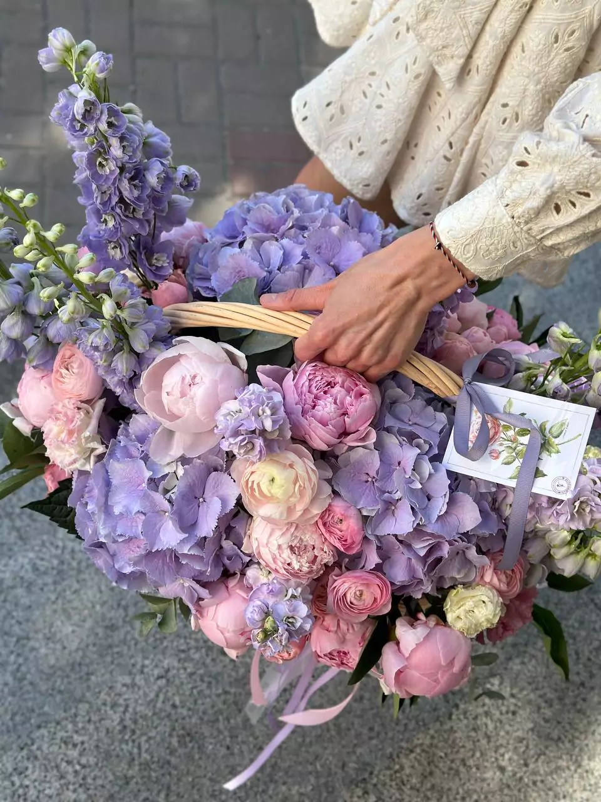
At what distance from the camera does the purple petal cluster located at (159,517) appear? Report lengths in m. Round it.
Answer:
0.91 metres.
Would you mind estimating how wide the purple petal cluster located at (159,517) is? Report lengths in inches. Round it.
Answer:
6 inches.
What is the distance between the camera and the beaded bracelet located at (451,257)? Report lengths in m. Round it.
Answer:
0.95 metres.
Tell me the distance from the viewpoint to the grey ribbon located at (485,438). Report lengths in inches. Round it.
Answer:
36 inches.
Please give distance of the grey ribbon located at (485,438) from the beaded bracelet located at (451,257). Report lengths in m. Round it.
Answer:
0.16 metres.
